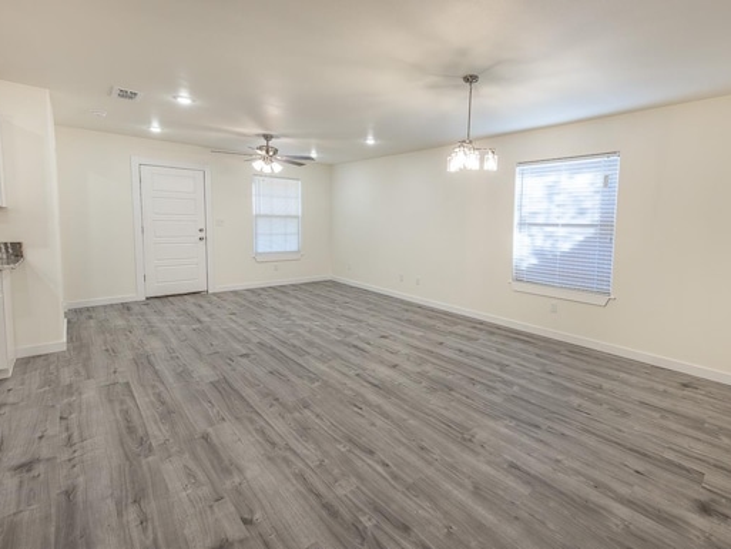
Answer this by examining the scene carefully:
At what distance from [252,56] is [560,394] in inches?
138

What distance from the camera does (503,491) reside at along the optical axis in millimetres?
1998

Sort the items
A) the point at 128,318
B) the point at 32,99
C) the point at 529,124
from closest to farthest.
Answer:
the point at 32,99, the point at 529,124, the point at 128,318

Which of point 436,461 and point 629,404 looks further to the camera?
point 629,404

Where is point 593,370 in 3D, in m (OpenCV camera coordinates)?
(2.17, 0.91, 3.62)

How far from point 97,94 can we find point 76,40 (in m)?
1.35

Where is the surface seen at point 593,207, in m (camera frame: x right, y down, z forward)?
(2.47, -0.72, 4.12)

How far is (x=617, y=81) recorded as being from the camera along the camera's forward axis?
3.01 meters

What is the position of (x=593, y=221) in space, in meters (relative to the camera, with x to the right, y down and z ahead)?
(2.47, -0.57, 4.12)

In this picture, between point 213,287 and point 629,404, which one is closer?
point 629,404

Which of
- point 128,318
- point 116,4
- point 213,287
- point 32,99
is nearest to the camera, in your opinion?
point 116,4

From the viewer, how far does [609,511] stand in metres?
1.86

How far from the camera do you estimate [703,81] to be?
116 inches

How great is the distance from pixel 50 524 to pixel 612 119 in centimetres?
524

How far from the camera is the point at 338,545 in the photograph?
1.67 meters

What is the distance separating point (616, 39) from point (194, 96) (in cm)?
348

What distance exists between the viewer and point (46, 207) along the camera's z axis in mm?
3822

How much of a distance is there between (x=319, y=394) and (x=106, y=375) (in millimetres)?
1895

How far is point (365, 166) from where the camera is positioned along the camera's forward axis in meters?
7.36

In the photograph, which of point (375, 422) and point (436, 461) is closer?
point (436, 461)

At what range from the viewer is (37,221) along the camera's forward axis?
3.79m

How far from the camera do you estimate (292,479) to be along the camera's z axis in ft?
6.88

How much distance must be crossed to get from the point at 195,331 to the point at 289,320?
3.75ft
